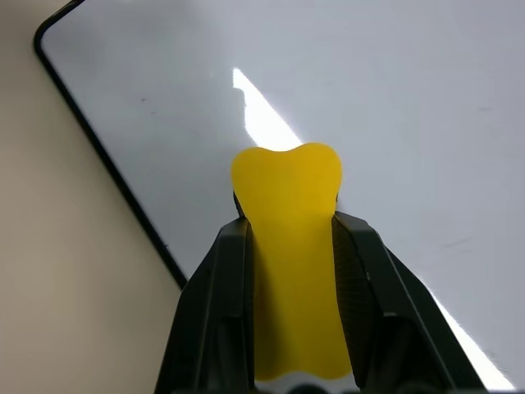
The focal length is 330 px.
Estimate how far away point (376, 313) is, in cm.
6.2
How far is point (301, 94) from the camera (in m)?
0.146
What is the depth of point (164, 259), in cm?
13.8
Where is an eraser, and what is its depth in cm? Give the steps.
Pixel: (289, 246)
Endpoints: (285, 151), (296, 370)
Apparent span = √((296 − 285)² + (370 − 151)²) = 219 px
Actual span ≈ 6.2 cm
Distance = focal length × actual span / apparent span = 330 × 6.2 / 219 = 9.3 cm
